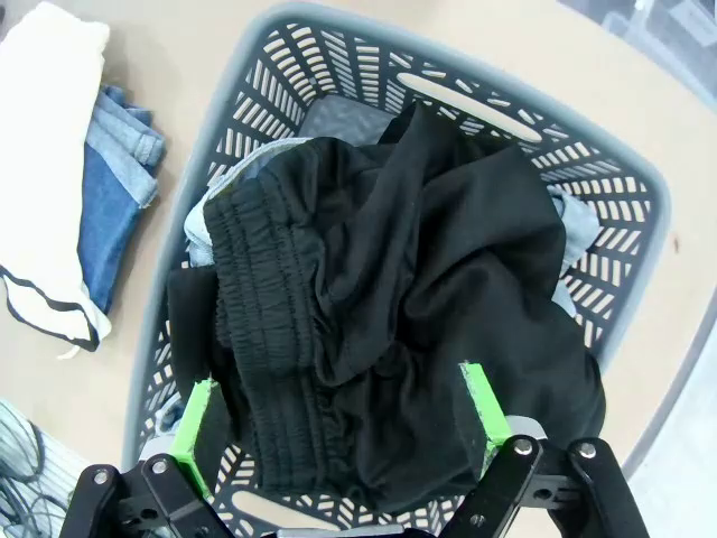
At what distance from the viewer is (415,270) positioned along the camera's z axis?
6.91 inches

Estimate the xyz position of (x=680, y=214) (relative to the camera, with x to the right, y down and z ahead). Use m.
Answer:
(0.283, -0.055, 0.276)

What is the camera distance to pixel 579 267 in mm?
225

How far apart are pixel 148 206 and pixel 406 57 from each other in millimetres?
240

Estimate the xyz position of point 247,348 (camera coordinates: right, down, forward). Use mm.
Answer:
(-49, 31, 171)

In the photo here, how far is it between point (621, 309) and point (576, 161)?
8.5 cm

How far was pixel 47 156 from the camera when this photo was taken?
0.25m

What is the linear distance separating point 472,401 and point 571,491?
0.04 m

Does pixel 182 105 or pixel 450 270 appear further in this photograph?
pixel 182 105

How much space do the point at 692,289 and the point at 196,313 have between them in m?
0.40

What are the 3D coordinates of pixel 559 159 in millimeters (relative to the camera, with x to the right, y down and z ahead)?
(115, -68, 208)

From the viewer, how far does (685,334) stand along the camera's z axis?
0.29m

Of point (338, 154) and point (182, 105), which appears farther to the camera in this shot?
point (182, 105)

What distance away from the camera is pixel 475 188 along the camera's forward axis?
0.559 ft

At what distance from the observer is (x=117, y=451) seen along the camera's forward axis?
354 mm

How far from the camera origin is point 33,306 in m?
0.29

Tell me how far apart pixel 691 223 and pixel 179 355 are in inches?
16.06

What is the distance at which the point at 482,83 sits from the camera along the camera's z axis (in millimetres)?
162

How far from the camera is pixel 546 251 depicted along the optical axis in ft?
0.60

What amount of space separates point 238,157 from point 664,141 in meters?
0.34

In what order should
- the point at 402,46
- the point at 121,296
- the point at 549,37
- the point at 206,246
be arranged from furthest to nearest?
1. the point at 121,296
2. the point at 549,37
3. the point at 206,246
4. the point at 402,46

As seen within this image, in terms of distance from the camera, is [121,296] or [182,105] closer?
[182,105]

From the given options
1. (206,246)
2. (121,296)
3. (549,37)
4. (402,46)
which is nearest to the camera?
(402,46)
